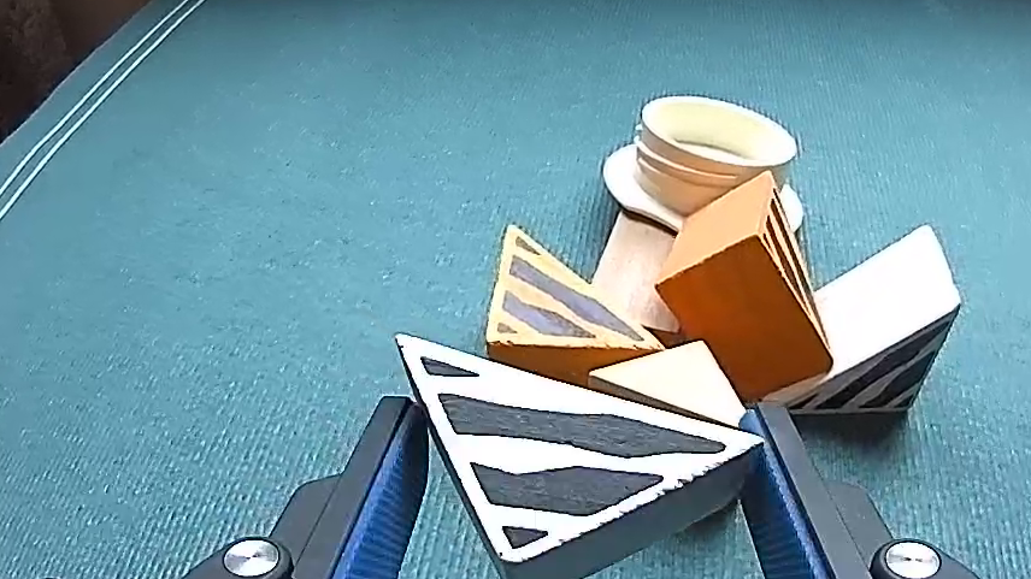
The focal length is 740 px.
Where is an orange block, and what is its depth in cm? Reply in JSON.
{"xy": [740, 289], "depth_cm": 17.1}
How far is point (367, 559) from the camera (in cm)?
8.2
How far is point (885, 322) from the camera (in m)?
0.167
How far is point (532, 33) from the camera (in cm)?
34.7
